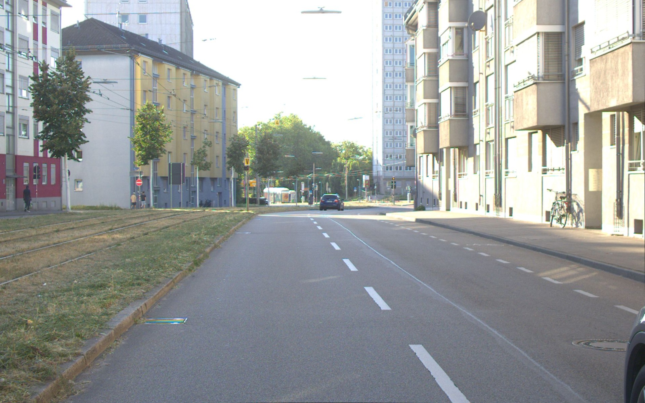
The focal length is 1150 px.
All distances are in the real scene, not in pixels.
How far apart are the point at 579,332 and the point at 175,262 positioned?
8866 millimetres

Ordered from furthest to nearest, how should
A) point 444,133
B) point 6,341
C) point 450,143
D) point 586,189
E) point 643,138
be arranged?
point 444,133 → point 450,143 → point 586,189 → point 643,138 → point 6,341

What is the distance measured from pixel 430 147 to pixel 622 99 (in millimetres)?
38607

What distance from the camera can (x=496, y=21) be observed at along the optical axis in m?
47.7

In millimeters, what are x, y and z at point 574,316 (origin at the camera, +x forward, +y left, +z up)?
(13060, -2884, -1339)

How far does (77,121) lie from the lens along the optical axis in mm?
56178

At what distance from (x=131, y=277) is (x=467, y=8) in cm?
3830

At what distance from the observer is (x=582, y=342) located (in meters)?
11.0

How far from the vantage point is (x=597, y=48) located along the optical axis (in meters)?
31.1

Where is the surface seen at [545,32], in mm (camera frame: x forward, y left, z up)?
(33666, -6588, 4801)

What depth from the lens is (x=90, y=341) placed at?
10.1m

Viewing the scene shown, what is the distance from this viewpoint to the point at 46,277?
57.1 feet

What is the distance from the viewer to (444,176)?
6605 centimetres

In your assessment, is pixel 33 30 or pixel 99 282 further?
pixel 33 30

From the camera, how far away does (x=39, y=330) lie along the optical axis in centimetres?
1084

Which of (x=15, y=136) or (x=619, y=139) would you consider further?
(x=15, y=136)

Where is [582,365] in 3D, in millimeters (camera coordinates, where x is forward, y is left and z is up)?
(9525, -2169, -1379)

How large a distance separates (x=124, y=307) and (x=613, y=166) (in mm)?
19294

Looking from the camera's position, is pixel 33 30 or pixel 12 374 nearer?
pixel 12 374

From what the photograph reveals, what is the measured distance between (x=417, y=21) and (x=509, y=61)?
98.4 ft

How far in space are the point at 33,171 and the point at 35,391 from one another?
244ft

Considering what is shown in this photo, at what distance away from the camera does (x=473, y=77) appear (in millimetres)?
52578

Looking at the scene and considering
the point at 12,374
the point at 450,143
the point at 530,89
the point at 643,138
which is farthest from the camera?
the point at 450,143
